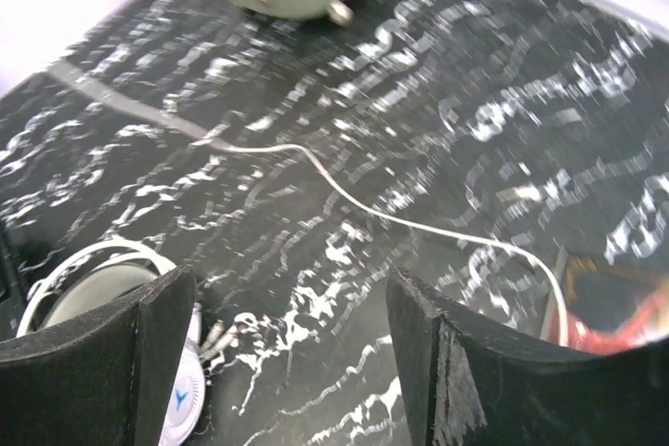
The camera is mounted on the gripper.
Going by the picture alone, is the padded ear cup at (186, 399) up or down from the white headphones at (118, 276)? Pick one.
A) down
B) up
A

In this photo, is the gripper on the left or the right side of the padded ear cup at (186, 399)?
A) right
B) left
A

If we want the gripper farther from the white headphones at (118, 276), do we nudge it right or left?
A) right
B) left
A

